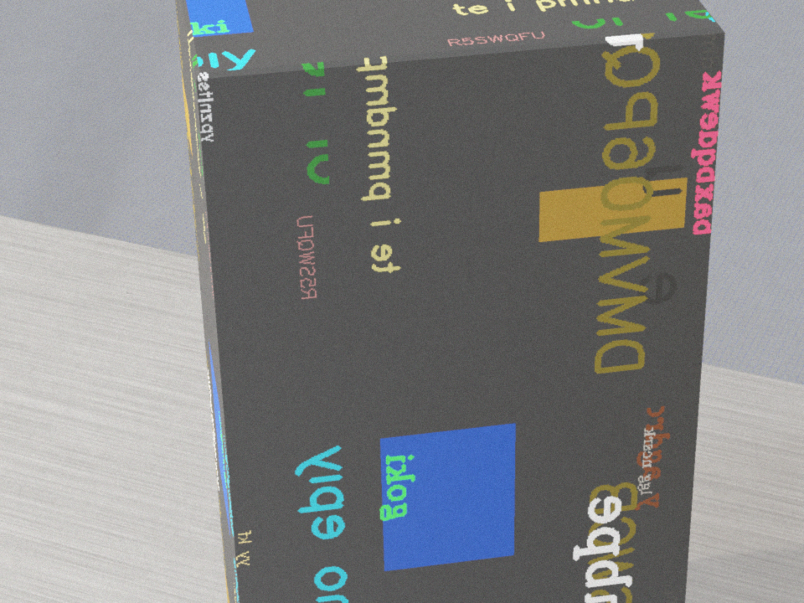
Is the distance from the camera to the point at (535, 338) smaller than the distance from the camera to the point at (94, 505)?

Yes

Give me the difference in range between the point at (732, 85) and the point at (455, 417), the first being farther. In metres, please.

Relative to the point at (455, 417), the point at (732, 85) is further back by 2.420 metres.

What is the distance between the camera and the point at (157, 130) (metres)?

The point at (157, 130) sits 2.699 metres from the camera.

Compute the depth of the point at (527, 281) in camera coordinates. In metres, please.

The camera sees the point at (527, 281) at a depth of 0.352 metres.

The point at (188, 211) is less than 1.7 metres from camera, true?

No

